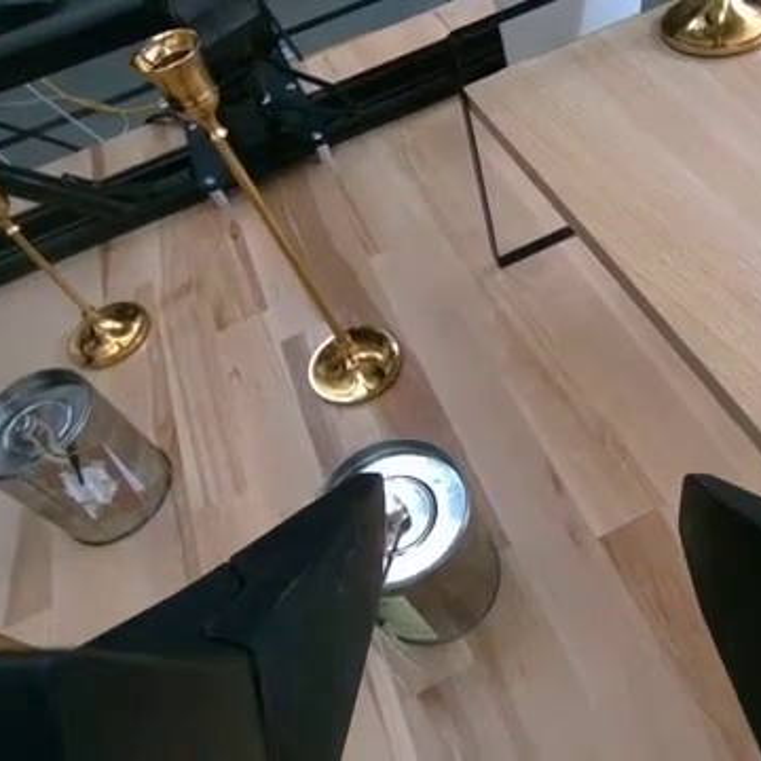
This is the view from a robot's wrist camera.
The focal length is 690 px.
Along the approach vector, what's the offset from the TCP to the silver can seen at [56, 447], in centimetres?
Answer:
24.7
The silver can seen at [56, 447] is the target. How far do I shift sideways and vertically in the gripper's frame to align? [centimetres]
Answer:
left: 25.0; down: 11.0
